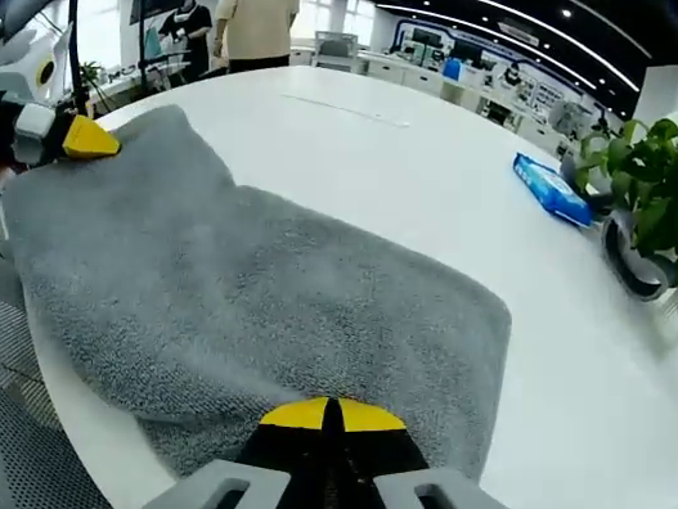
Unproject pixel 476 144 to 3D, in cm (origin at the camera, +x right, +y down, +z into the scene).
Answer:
(29.5, -23.8, 49.5)

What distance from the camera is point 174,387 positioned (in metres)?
0.095

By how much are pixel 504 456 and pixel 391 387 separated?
3.61 inches

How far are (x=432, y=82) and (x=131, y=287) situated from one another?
8.836ft

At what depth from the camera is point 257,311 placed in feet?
0.458

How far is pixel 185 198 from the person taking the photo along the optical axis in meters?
0.177

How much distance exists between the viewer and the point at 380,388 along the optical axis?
115mm

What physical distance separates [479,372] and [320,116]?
45.3 centimetres

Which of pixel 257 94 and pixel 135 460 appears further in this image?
pixel 257 94

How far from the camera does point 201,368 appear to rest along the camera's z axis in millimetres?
104

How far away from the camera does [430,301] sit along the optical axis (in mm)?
157

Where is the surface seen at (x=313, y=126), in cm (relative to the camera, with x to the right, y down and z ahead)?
(-3.8, -20.0, 38.8)

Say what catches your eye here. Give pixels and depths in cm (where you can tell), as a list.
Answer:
- beige shirt [259,8]
- towel [265,303]: 14.4 cm
- blue packet [552,189]: 32.8 cm

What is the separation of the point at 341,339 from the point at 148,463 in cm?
12.3

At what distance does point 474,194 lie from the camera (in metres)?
0.308

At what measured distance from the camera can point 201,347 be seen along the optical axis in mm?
113

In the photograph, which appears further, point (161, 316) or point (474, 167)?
point (474, 167)

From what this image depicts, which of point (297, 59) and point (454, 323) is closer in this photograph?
point (454, 323)
